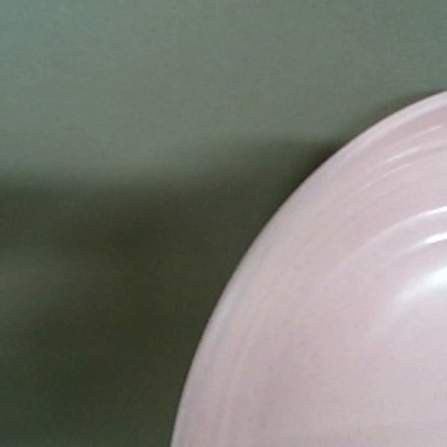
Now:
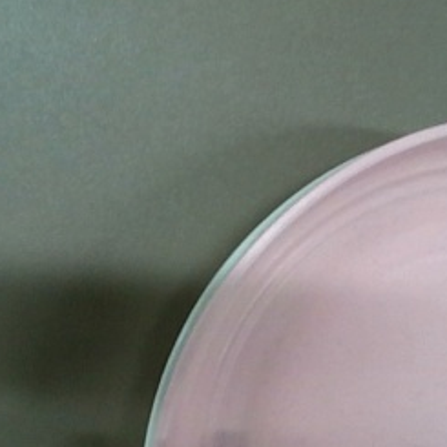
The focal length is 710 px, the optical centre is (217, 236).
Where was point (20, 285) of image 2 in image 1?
[243, 192]
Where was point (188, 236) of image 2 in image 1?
[337, 148]
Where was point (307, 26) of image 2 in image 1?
[400, 3]
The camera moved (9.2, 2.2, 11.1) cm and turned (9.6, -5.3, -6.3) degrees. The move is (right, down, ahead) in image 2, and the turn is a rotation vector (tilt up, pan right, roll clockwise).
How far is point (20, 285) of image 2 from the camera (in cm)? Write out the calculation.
In image 1: (243, 192)
Lens distortion: small
Corrected for the turn = (243, 192) rotated by (-9.6, 5.3, 6.3) degrees = (308, 318)
Shift in x = 308 − 20 = 288 px
Pixels from centre = 308 − 217 = 91 px
Depth = (focal length × move right − pixels from centre × move ahead) / shift = (710 × 9.2 − 91 × 11.1) / 288 = (6532 − 1010.1) / 288 = 5521.9 / 288 = 19.2 cm
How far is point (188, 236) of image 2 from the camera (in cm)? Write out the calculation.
In image 1: (337, 148)
Lens distortion: small
Corrected for the turn = (337, 148) rotated by (-9.6, 5.3, 6.3) degrees = (408, 284)
Shift in x = 408 − 188 = 220 px
Pixels from centre = 408 − 217 = 191 px
Depth = (focal length × move right − pixels from centre × move ahead) / shift = (710 × 9.2 − 191 × 11.1) / 220 = (6532 − 2120.1) / 220 = 4411.9 / 220 = 20.1 cm
